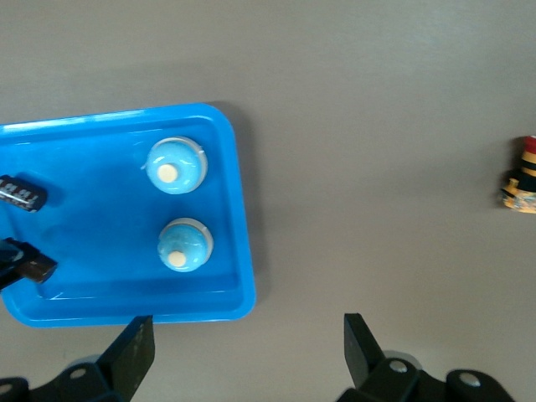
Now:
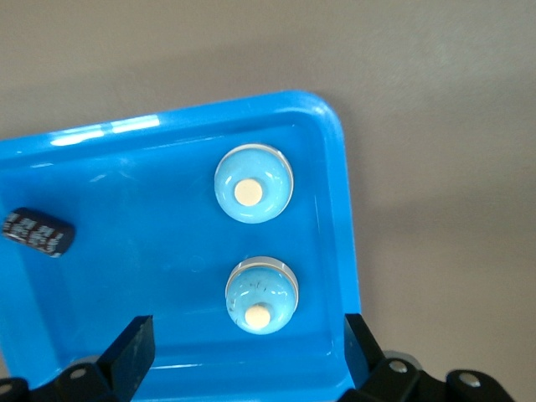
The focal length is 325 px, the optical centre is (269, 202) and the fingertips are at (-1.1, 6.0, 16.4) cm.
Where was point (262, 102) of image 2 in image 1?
[178, 110]
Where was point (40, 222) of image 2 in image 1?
[20, 186]
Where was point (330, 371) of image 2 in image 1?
[233, 300]
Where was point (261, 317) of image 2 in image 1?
[179, 259]
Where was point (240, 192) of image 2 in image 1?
[162, 173]
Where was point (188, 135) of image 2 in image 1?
[129, 128]
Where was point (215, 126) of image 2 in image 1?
[147, 124]
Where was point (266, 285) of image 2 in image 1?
[183, 237]
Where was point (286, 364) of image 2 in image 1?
[203, 295]
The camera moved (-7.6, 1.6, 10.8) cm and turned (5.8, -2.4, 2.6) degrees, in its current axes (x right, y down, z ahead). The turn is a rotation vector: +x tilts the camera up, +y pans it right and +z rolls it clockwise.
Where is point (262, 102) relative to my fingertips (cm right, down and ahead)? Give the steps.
Same point in image 1: (178, 110)
Lens distortion: small
Without the rotation = (178, 110) rotated by (-5.8, 2.4, -2.6) degrees = (191, 149)
Disparity in x = 191 − 262 = -71 px
Pixels from centre = 191 − 269 = -78 px
Depth = (focal length × move right − pixels from centre × move ahead) ÷ disparity = (325 × (-7.6) − (-78) × 10.8) ÷ (-71) = (-2470 − (-842.4)) ÷ (-71) = -1627.6 ÷ (-71) = 22.9 cm
Right of the camera = (x − centre x) × depth ÷ focal length = (262 − 269) × 22.9 ÷ 325 = -0.5 cm
Down from the camera = (y − centre y) × depth ÷ focal length = (102 − 202) × 22.9 ÷ 325 = -7.0 cm
From the fingertips = (right, down, depth) − fingertips = (-0.5, -7.0, 22.9) − (-1.1, 6.0, 16.4) = (0.6, -13.0, 6.5) cm
If I closed now, would that point be between the fingertips? no
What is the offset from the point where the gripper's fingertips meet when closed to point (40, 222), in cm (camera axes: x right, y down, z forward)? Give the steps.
Same point in image 1: (20, 186)
Lens distortion: small
Without the rotation = (20, 186) rotated by (-5.8, 2.4, -2.6) degrees = (41, 230)
Disparity in y = 230 − 222 = 8 px, too small to triangulate
Depth by eye ≈ 28.1 cm
Right of the camera ≈ -20.1 cm
Down from the camera ≈ 1.8 cm
From the fingertips = (right, down, depth) − fingertips = (-20.1, 1.8, 28.1) − (-1.1, 6.0, 16.4) = (-19.0, -4.2, 11.7) cm
If I closed now, would that point be between the fingertips? no
